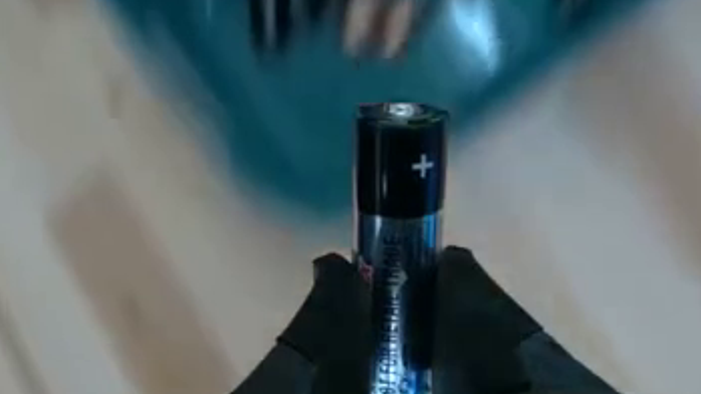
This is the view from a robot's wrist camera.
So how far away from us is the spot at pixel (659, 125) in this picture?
Depth: 263 mm.
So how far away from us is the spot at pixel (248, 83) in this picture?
Depth: 266 mm.
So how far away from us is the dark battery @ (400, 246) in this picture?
Depth: 96 mm.
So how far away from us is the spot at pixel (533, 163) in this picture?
Depth: 265 mm.
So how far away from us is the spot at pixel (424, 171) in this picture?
Depth: 94 mm.
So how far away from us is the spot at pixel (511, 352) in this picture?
Depth: 73 mm.
